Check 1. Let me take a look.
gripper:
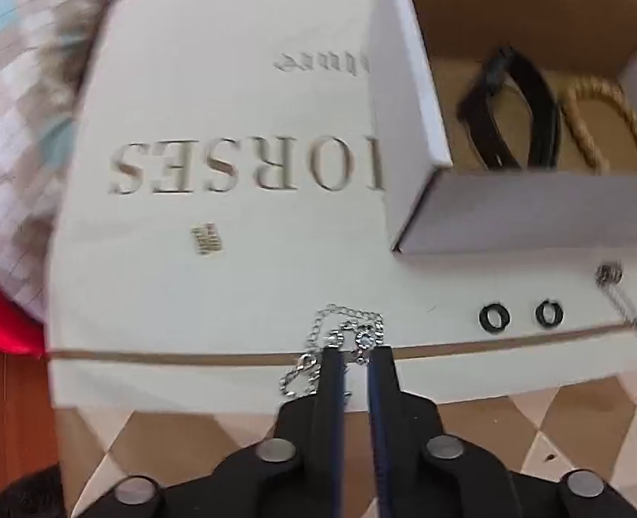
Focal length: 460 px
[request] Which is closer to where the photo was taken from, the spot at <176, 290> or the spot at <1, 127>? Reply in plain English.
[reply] The spot at <176, 290> is closest.
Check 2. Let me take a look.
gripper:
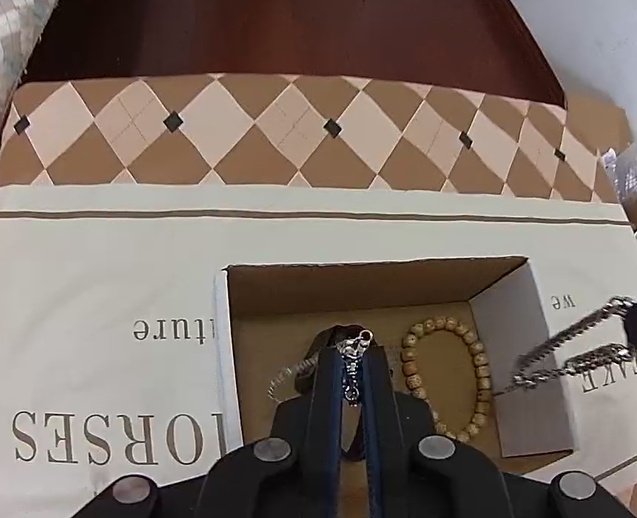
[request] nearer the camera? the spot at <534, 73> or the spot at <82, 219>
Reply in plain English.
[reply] The spot at <82, 219> is closest.
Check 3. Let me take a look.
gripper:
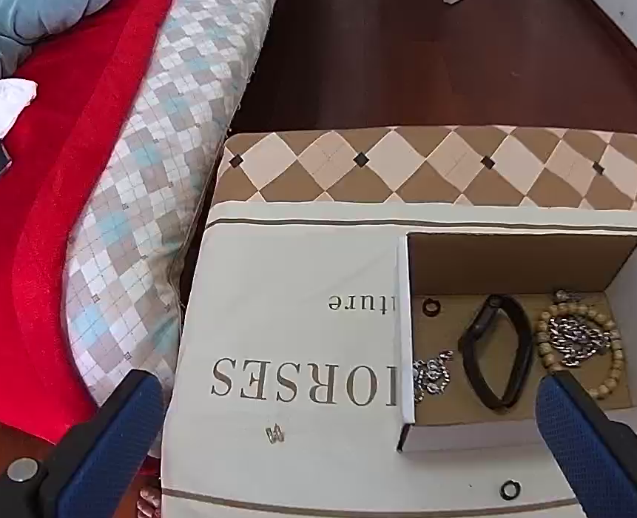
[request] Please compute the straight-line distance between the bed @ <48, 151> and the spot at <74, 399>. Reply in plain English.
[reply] Close to 9.5 inches.
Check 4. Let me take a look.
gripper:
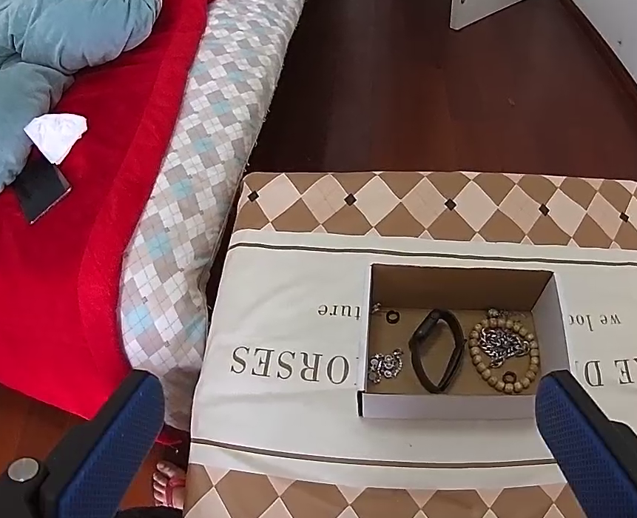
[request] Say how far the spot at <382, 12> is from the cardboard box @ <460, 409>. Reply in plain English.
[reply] roughly 74.9 inches
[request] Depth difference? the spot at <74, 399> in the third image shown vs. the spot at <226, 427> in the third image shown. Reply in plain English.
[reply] The gap is 2.8 inches.
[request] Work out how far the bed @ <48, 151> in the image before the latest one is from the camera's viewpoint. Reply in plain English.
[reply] The camera is 15.4 inches from the bed @ <48, 151> in the image before the latest one.
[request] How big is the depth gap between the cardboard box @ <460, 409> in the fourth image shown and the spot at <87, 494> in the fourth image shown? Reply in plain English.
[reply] The cardboard box @ <460, 409> in the fourth image shown is 11.2 inches farther back.
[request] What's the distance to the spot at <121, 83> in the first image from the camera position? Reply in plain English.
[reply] 8.7 inches, roughly.
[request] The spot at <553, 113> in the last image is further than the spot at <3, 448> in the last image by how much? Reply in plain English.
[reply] The spot at <553, 113> in the last image sits 20.1 inches further back.
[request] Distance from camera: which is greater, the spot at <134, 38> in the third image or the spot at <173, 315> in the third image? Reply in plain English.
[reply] My answer is the spot at <134, 38> in the third image.
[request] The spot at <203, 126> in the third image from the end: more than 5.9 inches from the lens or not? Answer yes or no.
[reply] yes
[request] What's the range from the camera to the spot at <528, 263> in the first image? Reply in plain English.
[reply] About 7.7 inches from the camera.
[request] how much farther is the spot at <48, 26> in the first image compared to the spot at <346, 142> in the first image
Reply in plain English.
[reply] 1.3 inches behind.
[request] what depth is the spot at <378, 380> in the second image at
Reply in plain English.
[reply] It's roughly 4.2 inches from the lens.
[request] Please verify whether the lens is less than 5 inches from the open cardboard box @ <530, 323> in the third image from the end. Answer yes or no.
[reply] no
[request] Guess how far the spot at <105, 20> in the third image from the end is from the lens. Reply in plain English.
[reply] 35.9 inches, roughly.
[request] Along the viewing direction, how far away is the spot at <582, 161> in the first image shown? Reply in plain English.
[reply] Close to 8.5 inches.
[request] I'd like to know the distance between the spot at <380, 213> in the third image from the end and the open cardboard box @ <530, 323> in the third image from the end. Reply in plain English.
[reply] That's roughly 5.2 inches.
